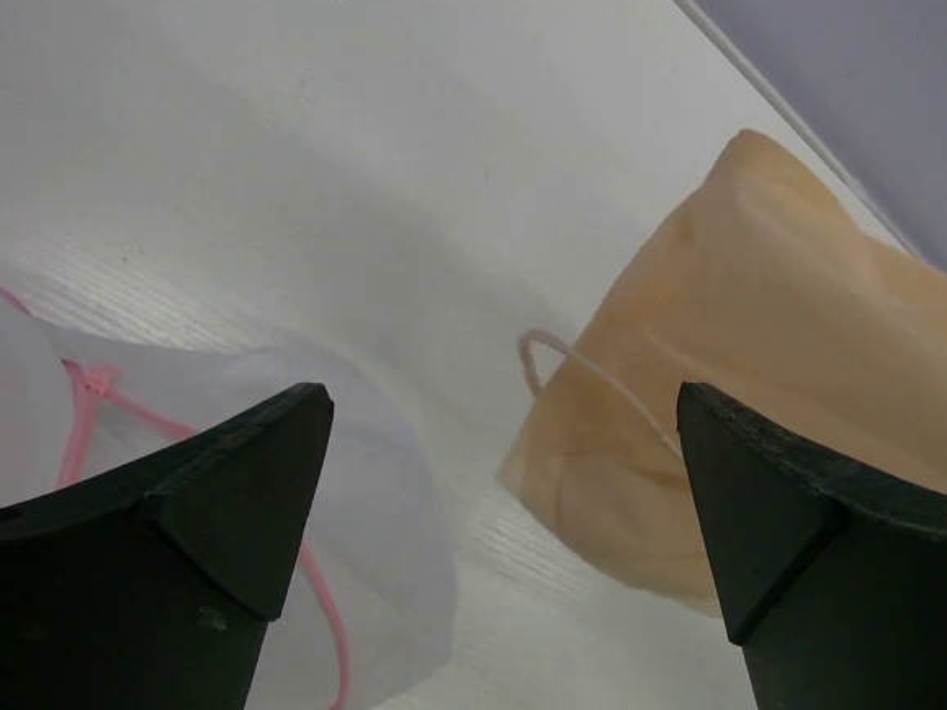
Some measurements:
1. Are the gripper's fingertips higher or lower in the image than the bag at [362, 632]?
higher
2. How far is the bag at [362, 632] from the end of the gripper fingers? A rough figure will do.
25 cm
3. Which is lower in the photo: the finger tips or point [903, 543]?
point [903, 543]
